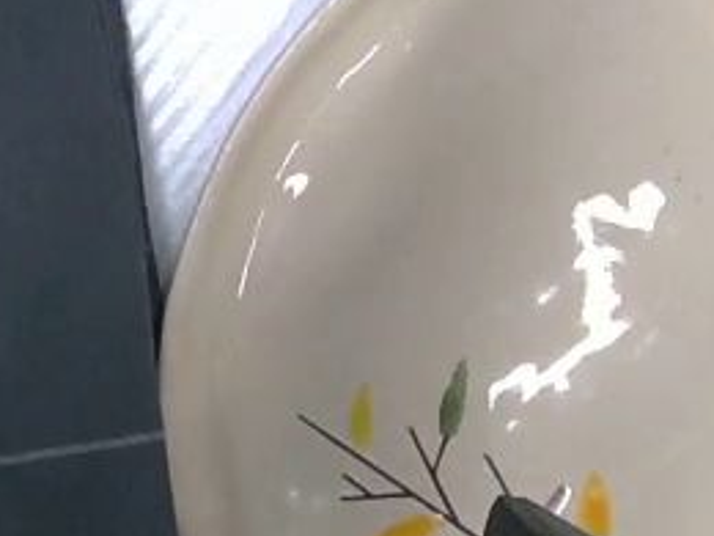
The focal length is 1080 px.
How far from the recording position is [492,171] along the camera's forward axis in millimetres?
203

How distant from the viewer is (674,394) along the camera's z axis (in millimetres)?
211

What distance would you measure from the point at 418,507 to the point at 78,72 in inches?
4.10

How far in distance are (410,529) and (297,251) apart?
0.191 ft

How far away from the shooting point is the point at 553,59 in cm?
20.1

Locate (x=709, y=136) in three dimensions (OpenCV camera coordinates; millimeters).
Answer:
(62, -23, 205)

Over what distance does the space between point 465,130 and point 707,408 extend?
70 mm

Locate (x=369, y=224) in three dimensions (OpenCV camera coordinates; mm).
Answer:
(2, -8, 201)

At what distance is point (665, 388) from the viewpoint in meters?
0.210

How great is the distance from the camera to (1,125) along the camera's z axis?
19.8 cm

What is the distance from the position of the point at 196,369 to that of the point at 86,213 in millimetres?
36

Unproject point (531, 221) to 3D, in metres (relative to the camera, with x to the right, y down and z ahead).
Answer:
(0.031, -0.008, 0.204)

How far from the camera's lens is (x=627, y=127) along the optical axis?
20.4cm

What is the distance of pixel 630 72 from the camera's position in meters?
0.203

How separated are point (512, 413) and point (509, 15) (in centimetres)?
7.2

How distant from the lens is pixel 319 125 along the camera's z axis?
7.78 inches

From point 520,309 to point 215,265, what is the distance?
0.188 feet

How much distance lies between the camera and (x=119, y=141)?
0.200 metres
